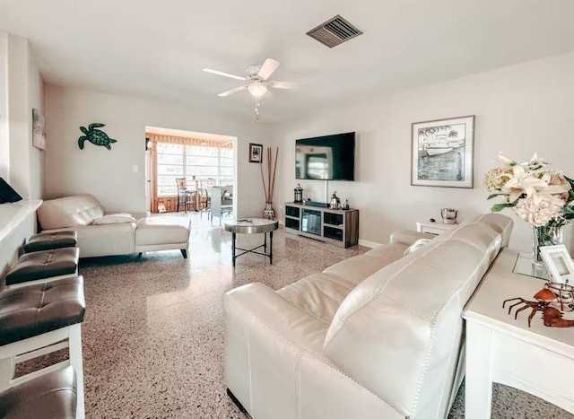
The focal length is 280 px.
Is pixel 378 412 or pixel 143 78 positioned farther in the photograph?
pixel 143 78

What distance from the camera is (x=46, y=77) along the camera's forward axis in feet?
12.5

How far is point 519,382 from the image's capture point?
849mm

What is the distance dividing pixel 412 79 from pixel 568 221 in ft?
9.58

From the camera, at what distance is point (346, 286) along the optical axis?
1.84 m

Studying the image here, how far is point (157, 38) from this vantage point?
2.63 metres

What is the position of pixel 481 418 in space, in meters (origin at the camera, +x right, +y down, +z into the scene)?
(0.64, 0.69, 0.93)

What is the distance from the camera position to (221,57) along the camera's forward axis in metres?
3.02

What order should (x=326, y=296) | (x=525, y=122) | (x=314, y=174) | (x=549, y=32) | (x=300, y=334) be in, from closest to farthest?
(x=300, y=334) → (x=326, y=296) → (x=549, y=32) → (x=525, y=122) → (x=314, y=174)

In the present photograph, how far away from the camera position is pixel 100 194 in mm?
4574

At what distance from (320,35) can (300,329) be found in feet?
8.20

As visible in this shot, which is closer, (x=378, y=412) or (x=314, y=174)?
(x=378, y=412)

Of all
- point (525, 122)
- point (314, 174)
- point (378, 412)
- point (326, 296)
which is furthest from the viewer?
point (314, 174)

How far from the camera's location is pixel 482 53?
2889mm

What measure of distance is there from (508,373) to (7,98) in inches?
165

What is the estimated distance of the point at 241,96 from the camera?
453 centimetres

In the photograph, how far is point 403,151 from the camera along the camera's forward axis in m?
4.22

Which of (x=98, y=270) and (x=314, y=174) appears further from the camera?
(x=314, y=174)

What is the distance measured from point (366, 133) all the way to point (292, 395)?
14.3 ft

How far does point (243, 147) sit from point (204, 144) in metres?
3.60

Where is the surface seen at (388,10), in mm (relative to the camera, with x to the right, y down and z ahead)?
(780, -1526, 2170)

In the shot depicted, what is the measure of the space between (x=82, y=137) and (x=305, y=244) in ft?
12.7

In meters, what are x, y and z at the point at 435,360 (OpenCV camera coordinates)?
(0.40, 0.40, 0.76)
